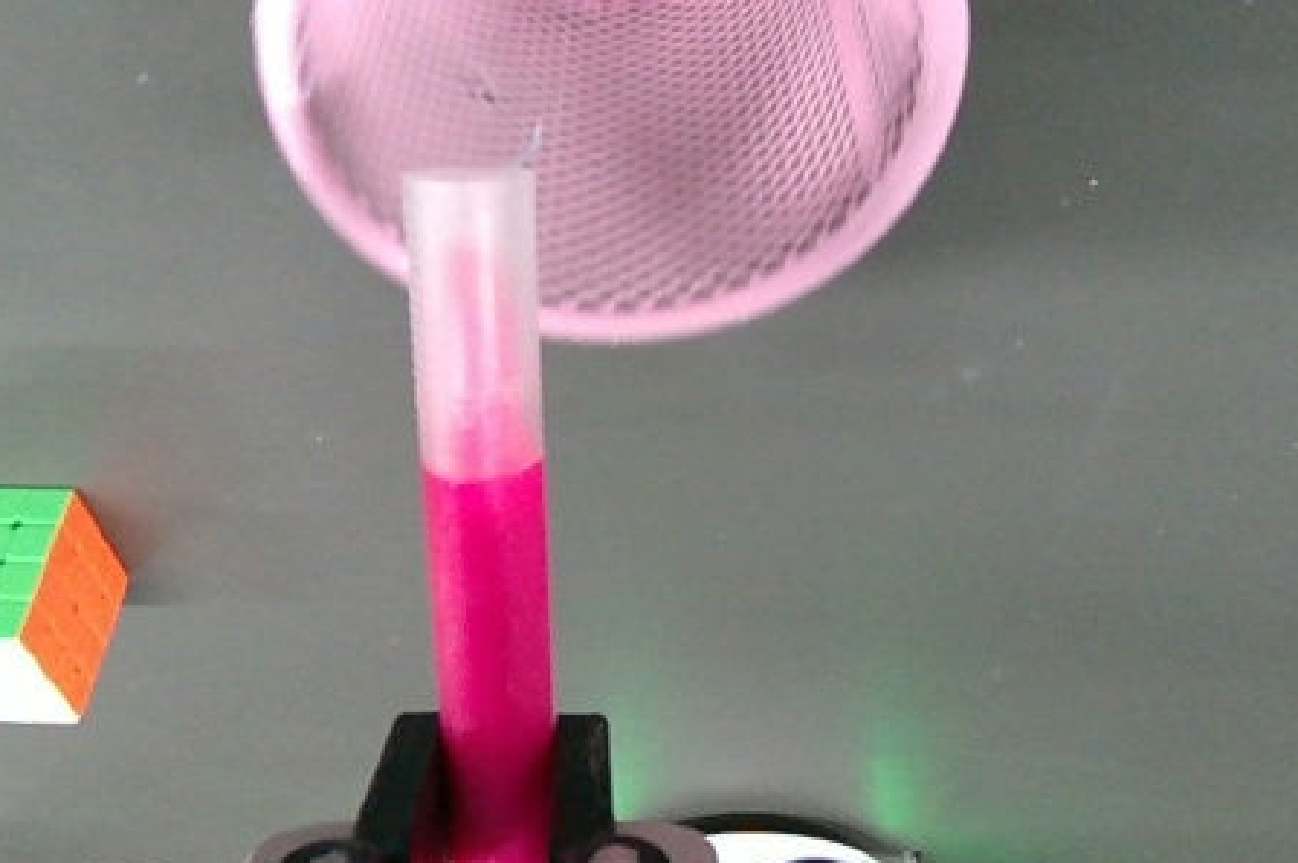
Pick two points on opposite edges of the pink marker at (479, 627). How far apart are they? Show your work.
True span ≈ 1.5 cm
Edges: (434, 629), (552, 624)
Span in the image = √((552 - 434)² + (629 - 624)²) = 118 px
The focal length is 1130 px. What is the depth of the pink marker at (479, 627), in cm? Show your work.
Depth = focal length × true span / span in the image = 1130 × 1.5 / 118 = 14.4 cm
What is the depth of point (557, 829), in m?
0.13
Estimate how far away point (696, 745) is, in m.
0.52
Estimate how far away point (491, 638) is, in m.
0.14
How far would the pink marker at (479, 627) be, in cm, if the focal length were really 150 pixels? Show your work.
Depth = focal length × true span / span in the image = 150 × 1.5 / 118 = 1.9 cm
